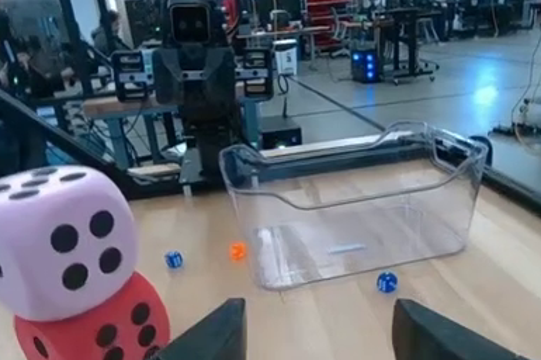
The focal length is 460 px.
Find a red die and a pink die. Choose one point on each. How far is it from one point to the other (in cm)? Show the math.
Red die: pixel (83, 349), depth ≈ 29.6 cm
Pink die: pixel (47, 220), depth ≈ 26.2 cm
Gap across the image ≈ 8.3 cm
Depth gap = 29.6 - 26.2 = 3.4 cm
Distance = √(gap across the image² + depth gap²) = √(8.3² + 3.4²) = 9.0 cm
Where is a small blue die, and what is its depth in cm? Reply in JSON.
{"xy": [387, 283], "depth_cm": 42.8}
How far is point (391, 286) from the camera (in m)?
0.428
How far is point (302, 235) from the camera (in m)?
0.445
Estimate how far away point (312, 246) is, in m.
0.452
